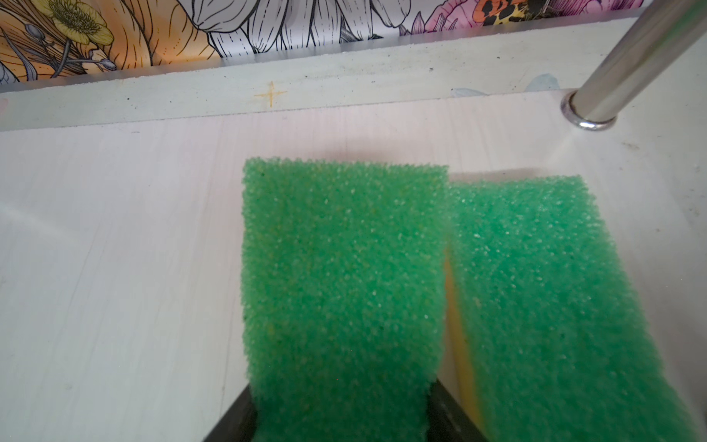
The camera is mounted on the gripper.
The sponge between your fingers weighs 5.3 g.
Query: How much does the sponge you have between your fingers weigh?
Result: It weighs 5.3 g.
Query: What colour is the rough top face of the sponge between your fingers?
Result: Its rough top face is green.
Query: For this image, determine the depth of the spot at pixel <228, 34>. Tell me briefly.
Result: The camera is 31.8 centimetres from the spot at pixel <228, 34>.
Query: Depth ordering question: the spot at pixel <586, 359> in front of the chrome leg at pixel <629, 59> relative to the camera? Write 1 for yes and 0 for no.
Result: 1
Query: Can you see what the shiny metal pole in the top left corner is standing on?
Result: The shiny metal pole is actually in the top right corner, and it stands on the pale surface.
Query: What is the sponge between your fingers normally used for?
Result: It is normally used for scrubbing and cleaning things such as dishes.
